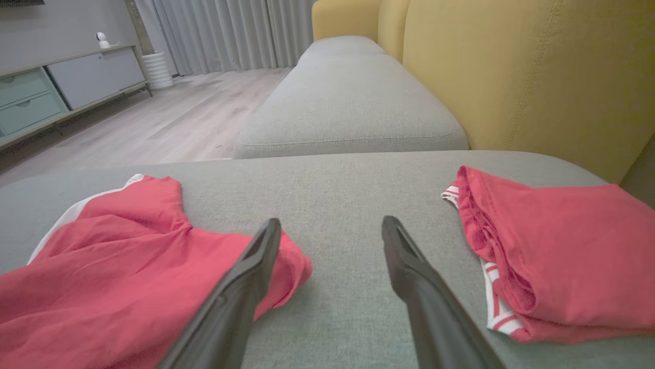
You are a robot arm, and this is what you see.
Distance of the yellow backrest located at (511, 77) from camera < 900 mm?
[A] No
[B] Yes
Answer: [B] Yes
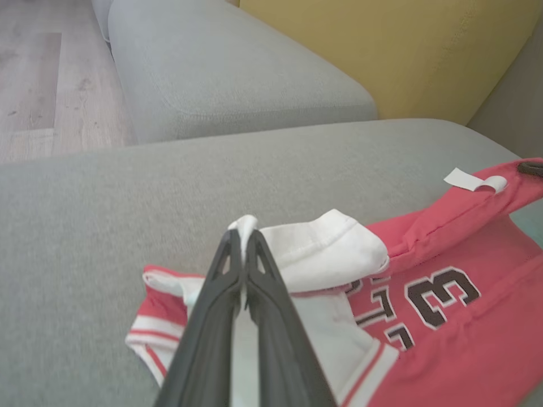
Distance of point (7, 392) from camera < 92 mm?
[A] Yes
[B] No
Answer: [B] No
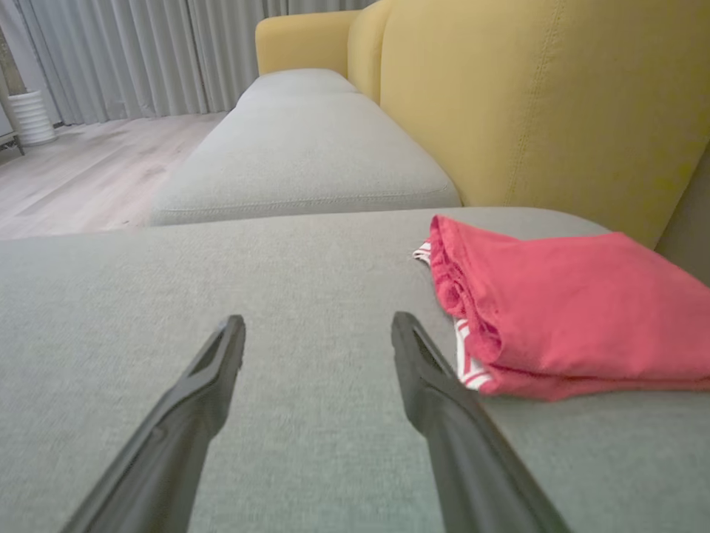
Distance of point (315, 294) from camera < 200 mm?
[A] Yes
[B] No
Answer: [B] No
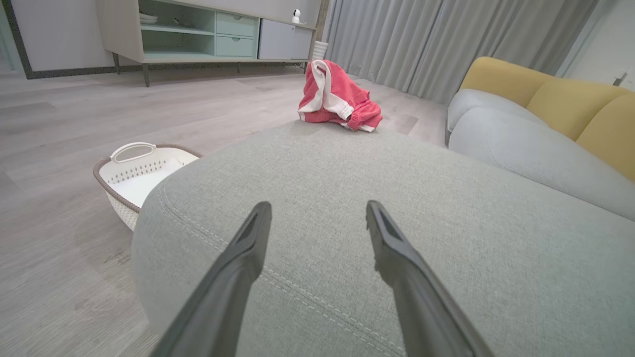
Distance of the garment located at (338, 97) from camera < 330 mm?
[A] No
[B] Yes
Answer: [A] No
